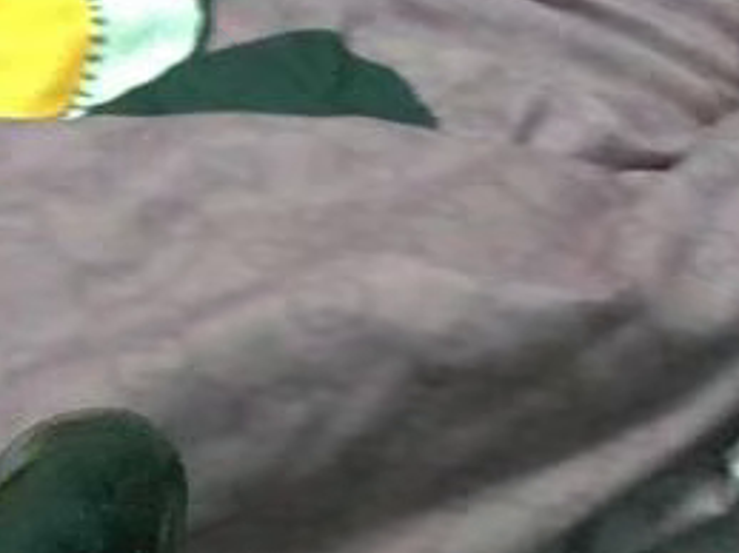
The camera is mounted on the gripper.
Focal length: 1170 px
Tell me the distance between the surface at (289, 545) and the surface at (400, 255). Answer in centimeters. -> 6.6
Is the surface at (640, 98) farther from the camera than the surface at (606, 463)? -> yes
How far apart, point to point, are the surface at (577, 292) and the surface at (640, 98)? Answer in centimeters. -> 18.0
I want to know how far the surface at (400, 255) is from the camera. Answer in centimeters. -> 25.3
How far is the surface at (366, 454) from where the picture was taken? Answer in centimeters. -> 23.5
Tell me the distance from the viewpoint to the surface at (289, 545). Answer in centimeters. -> 23.9
